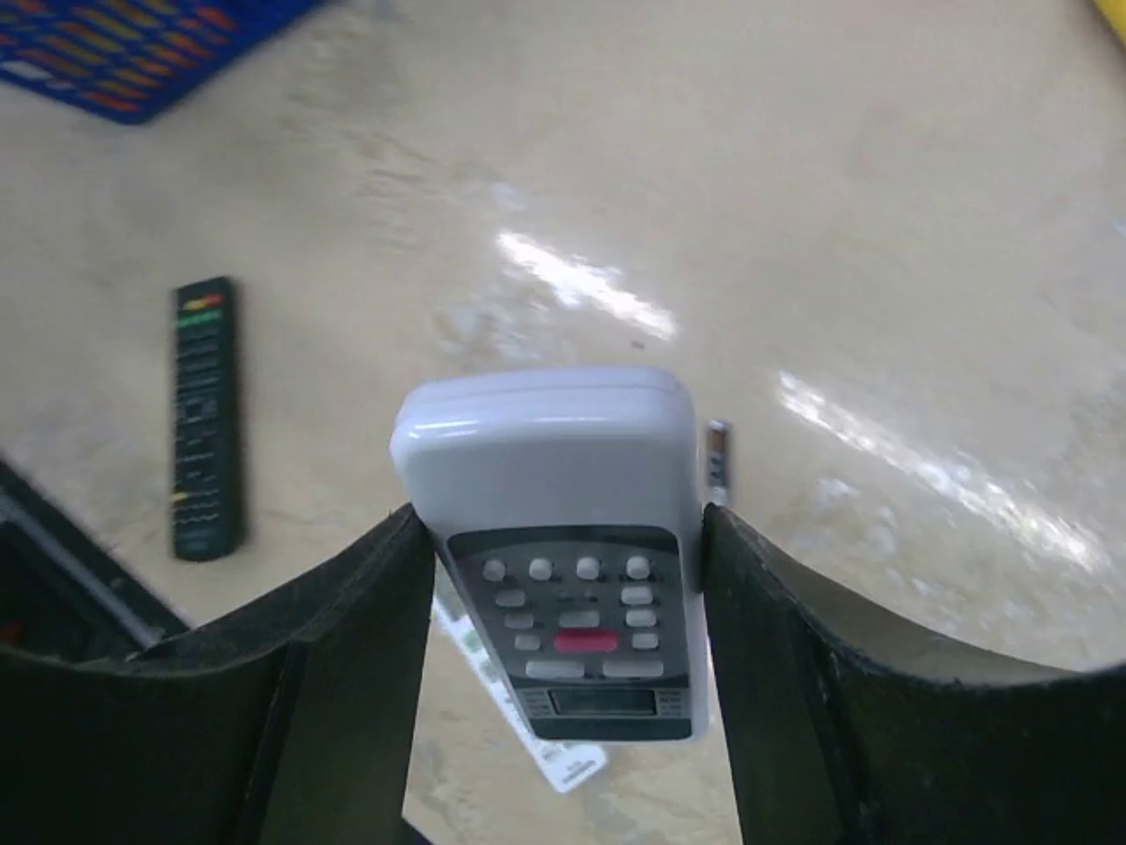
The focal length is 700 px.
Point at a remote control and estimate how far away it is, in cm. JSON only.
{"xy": [553, 479], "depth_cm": 12.0}
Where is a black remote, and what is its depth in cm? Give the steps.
Position in the image: (204, 456)
Endpoints: (198, 283), (209, 559)
Apparent span = sqrt((209 - 198)^2 + (559 - 283)^2) = 276 px
Actual span ≈ 18.0 cm
Distance from the camera = focal length * actual span / apparent span = 700 * 18.0 / 276 = 45.7 cm
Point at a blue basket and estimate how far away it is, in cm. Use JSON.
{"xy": [118, 60], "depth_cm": 43.6}
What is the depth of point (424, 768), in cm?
39.7
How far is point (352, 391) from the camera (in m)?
0.426
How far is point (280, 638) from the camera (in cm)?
7.6
